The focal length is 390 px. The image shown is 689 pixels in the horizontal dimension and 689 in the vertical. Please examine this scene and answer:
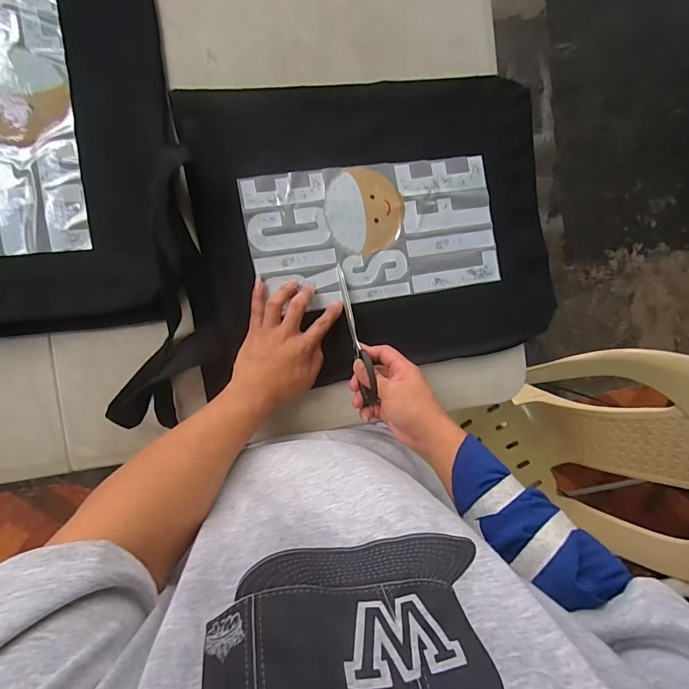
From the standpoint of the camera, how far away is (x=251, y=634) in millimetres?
190

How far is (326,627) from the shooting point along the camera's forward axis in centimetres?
20.2

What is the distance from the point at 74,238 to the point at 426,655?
529 mm

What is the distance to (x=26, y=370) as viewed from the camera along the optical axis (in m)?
0.462

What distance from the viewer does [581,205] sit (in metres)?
1.484

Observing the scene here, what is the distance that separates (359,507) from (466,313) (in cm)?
33.4

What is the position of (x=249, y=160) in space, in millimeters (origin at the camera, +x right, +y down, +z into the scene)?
(-118, -229, 483)

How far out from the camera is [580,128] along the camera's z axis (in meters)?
1.438

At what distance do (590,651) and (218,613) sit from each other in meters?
0.191

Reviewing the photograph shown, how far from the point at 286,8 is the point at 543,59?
1.362 meters

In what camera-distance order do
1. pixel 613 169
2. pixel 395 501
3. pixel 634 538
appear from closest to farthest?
pixel 395 501, pixel 634 538, pixel 613 169

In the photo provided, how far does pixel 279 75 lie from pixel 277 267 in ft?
0.772

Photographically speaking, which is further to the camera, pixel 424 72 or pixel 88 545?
pixel 424 72

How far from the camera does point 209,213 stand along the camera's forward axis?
0.469 m

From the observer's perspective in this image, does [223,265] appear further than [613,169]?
No

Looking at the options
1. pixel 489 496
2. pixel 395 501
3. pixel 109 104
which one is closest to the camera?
pixel 395 501

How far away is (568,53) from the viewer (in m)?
1.377

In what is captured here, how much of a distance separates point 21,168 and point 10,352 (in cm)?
21.3

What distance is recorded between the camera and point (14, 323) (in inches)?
17.63

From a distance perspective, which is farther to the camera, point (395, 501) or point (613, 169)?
point (613, 169)

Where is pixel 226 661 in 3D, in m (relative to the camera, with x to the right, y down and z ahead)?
(-0.053, 0.143, 0.175)

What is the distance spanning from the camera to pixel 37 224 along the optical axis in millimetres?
450

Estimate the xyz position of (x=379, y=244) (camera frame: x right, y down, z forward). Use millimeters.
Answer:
(46, -133, 514)
